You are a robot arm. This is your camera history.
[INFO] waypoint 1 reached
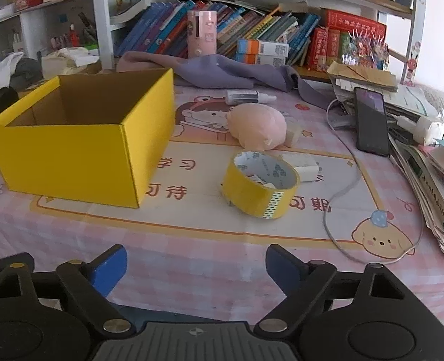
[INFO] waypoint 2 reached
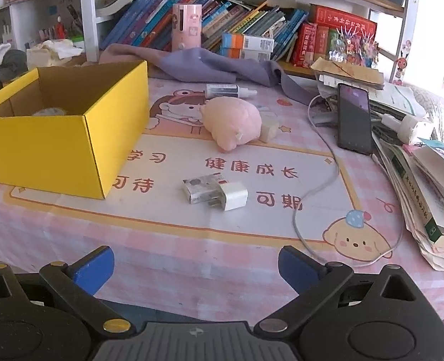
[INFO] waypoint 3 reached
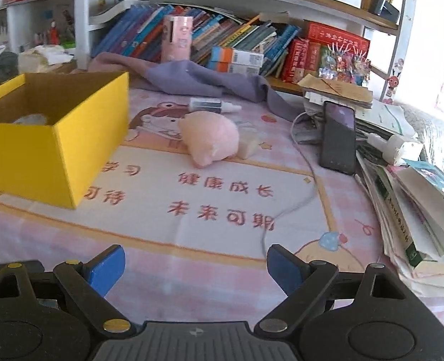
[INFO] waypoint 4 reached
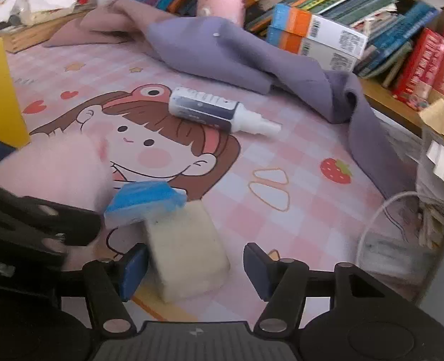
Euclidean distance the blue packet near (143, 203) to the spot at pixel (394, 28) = 0.439 meters.
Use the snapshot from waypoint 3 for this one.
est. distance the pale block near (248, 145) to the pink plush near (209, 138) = 0.097 meters.
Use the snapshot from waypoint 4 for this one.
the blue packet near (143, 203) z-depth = 0.142 meters.
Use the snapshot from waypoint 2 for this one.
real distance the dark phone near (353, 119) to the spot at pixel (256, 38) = 0.367 meters.
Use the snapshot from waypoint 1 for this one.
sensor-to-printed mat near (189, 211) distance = 0.322 meters.
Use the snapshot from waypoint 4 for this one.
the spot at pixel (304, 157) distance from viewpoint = 0.264 meters.
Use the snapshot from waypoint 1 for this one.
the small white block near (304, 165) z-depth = 0.368 meters.
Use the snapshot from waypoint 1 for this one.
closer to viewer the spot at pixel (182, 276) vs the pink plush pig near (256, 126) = The spot at pixel (182, 276).
